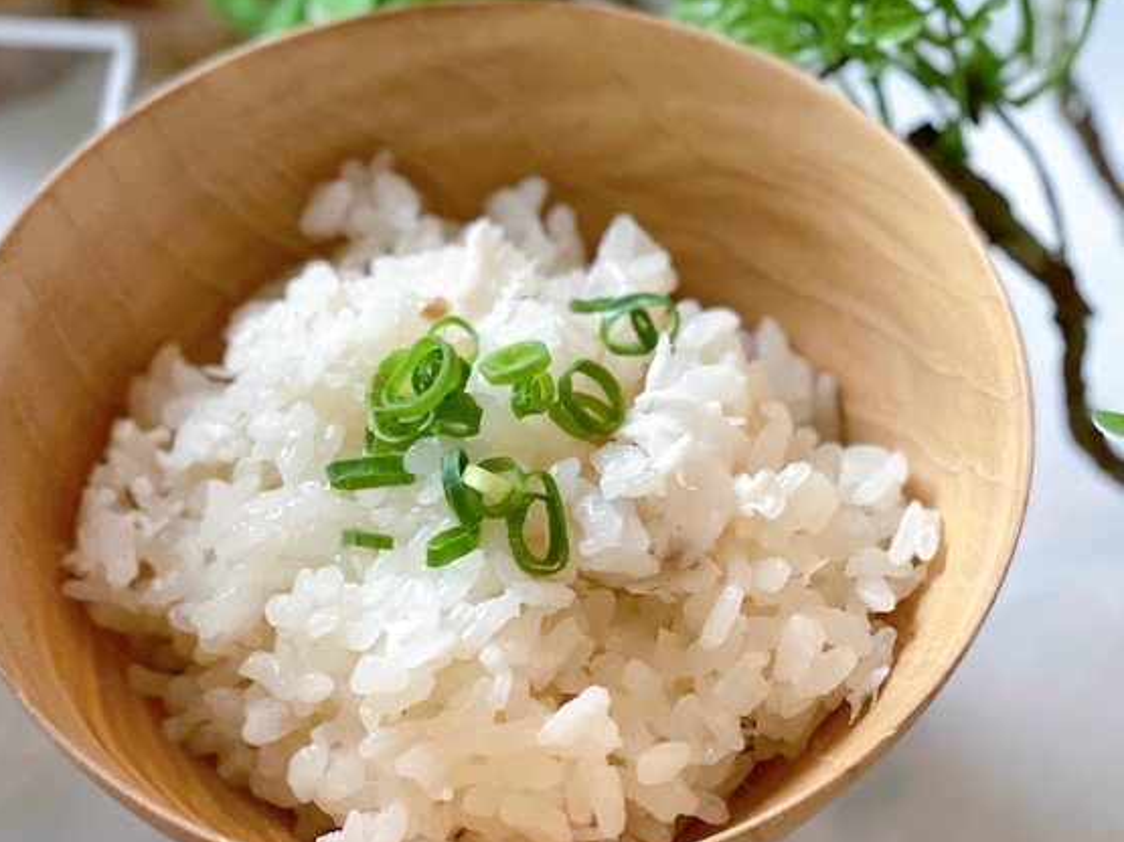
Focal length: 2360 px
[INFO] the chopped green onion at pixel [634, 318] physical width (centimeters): 0.7
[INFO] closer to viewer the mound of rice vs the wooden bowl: mound of rice
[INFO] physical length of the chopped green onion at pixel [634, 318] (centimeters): 1.2
